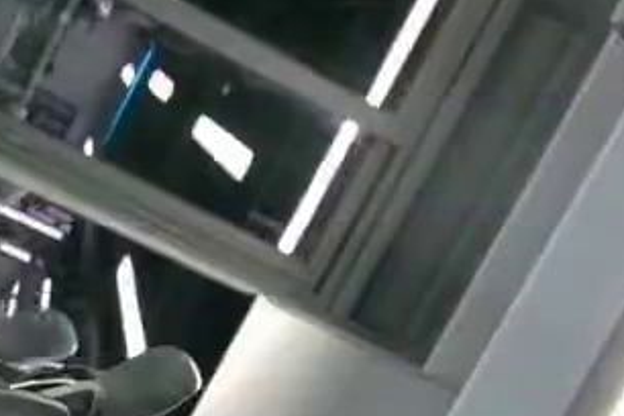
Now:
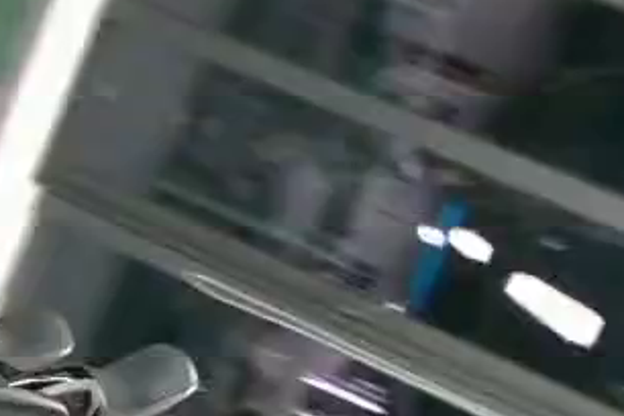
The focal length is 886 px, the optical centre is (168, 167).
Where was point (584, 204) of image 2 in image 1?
[241, 54]
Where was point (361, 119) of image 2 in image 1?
out of view
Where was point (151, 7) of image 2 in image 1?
out of view
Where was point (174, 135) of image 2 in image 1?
out of view
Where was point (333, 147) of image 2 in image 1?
out of view
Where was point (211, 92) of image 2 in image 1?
out of view
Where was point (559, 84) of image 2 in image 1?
out of view
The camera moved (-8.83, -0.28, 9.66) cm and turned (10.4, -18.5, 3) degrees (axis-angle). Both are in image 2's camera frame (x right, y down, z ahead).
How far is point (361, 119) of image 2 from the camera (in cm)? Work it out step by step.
In image 1: out of view, so can't triangulate
Depth ≈ 284.3 cm
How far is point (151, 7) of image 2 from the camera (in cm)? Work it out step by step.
In image 1: out of view, so can't triangulate
Depth ≈ 300.1 cm
